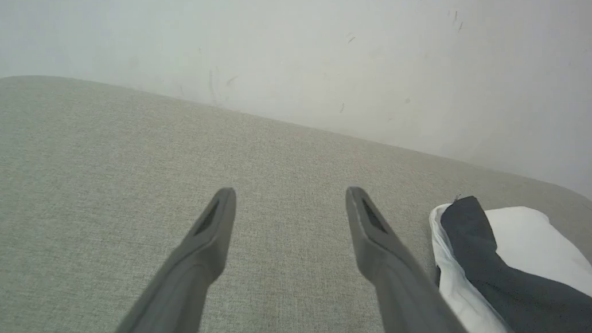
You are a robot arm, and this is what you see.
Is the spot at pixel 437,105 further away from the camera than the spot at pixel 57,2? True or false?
true
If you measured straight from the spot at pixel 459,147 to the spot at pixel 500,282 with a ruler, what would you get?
51.5 centimeters
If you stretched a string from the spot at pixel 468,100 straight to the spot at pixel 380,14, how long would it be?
27.2 centimeters
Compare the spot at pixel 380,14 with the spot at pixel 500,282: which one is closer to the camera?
the spot at pixel 500,282
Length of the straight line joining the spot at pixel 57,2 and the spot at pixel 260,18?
34.0 centimeters
